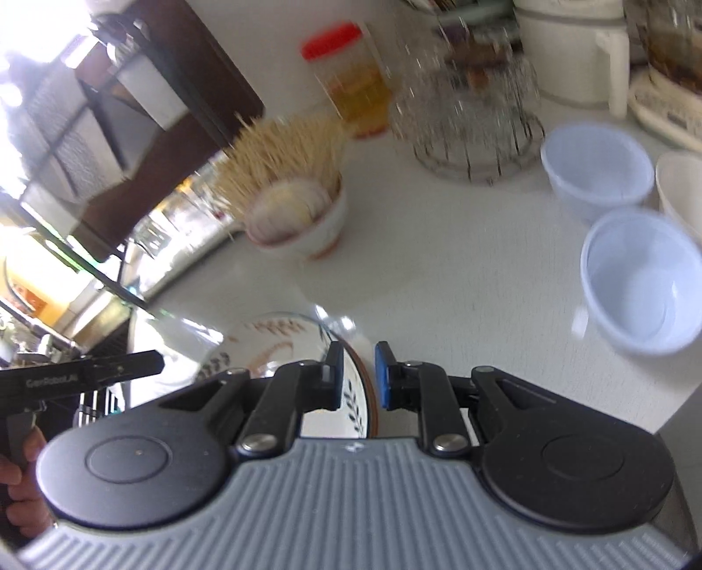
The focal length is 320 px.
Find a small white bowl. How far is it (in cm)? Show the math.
Position in the image: (320, 238)
Opposite edges: (266, 254), (347, 213)
Size in pixels = √((347 − 266)² + (254 − 213)²) = 91 px
True size ≈ 8.9 cm
Depth = focal length × true size ÷ size in pixels = 320 × 8.9 ÷ 91 = 31.3 cm
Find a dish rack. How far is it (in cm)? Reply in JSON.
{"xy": [481, 149], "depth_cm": 36.0}
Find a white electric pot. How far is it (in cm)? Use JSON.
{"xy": [576, 44], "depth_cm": 24.3}
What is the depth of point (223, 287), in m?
0.41
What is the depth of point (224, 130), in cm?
37.4
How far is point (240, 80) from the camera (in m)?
0.36
